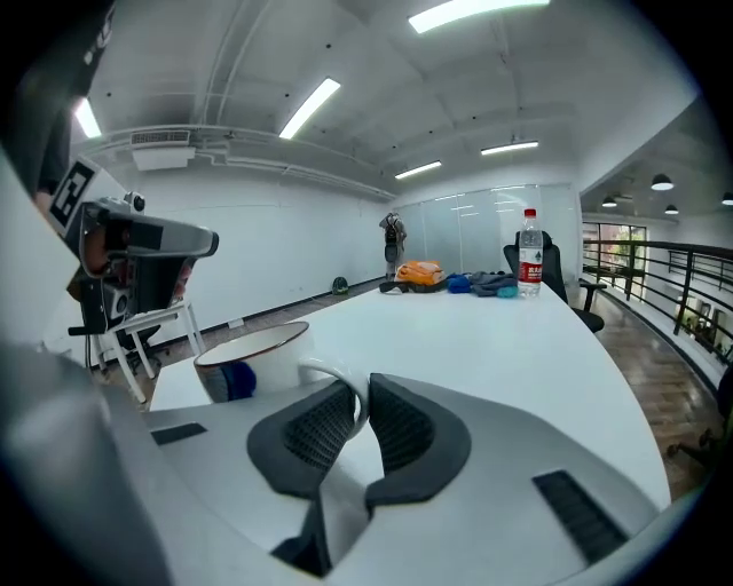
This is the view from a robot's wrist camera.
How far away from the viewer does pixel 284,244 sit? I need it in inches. 138.8 inches.
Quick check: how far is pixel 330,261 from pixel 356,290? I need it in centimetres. 102.3 centimetres.
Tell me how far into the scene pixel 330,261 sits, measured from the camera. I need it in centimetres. 439.2 centimetres.
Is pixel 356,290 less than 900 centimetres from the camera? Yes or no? Yes.
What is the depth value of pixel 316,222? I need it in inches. 157.6 inches.
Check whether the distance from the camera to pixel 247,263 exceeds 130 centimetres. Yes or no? Yes.
